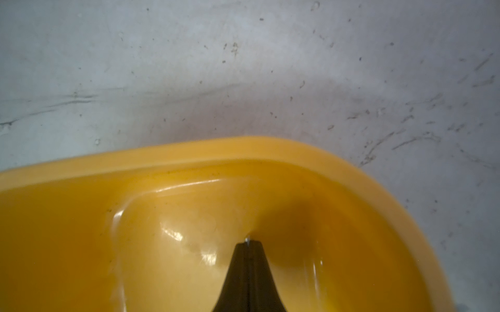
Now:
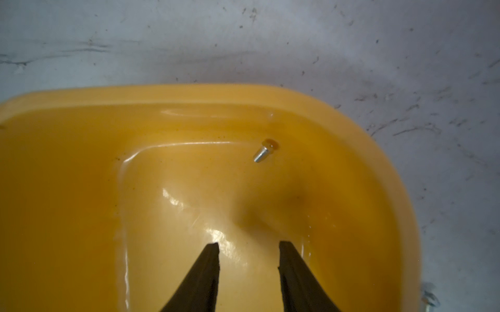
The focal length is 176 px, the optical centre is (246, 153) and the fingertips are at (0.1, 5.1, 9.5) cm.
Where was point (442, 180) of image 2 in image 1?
[452, 189]
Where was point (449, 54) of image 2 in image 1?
[433, 63]
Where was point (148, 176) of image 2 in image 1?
[142, 225]
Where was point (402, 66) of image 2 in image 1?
[390, 79]
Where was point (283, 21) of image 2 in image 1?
[264, 52]
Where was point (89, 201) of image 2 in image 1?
[81, 263]
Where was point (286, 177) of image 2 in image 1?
[288, 207]
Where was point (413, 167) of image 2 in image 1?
[420, 178]
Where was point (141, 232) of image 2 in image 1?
[140, 286]
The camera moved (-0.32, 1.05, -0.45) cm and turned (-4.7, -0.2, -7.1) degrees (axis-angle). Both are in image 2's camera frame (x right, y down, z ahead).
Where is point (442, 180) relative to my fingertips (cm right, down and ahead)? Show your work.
Match in image 1: (452, 189)
Lens distortion: small
Corrected for the turn = (452, 189) rotated by (4.7, 0.2, 7.1) degrees = (444, 199)
Shift in y = 199 - 180 = 19 px
Pixels from centre = 199 - 153 = 46 px
Depth = (focal length · move down - pixels from centre · move ahead) / shift = (176 · 1.05 - 46 · (-0.45)) / 19 = (184.8 - (-20.7)) / 19 = 205.5 / 19 = 10.8 cm
Right of the camera = (x - centre x) · depth / focal length = (442 - 246) · 10.8 / 176 = 12.0 cm
Down from the camera = (y - centre y) · depth / focal length = (180 - 153) · 10.8 / 176 = 1.7 cm
From the fingertips = (right, down, depth) - fingertips = (12.0, 1.7, 10.8) - (0.1, 5.1, 9.5) = (11.9, -3.4, 1.3) cm
If I closed now, would that point be between the fingertips? no
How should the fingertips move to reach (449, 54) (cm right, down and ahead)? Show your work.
Match in image 1: (433, 63)
Lens distortion: small
Corrected for the turn = (433, 63) rotated by (4.7, 0.2, 7.1) degrees = (453, 69)
Shift in y = 69 - 54 = 15 px
Pixels from centre = 69 - 153 = -84 px
Depth = (focal length · move down - pixels from centre · move ahead) / shift = (176 · 1.05 - (-84) · (-0.45)) / 15 = (184.8 - 37.8) / 15 = 147 / 15 = 9.8 cm
Right of the camera ≈ 11.4 cm
Down from the camera ≈ -5.1 cm
From the fingertips = (right, down, depth) - fingertips = (11.4, -5.1, 9.8) - (0.1, 5.1, 9.5) = (11.3, -10.2, 0.3) cm
If I closed now, would that point be between the fingertips? no
